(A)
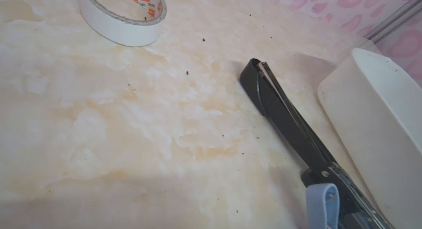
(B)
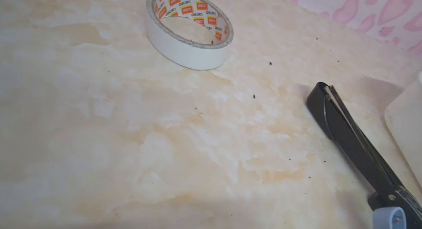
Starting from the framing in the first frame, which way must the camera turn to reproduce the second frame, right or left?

left

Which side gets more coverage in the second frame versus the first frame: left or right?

left

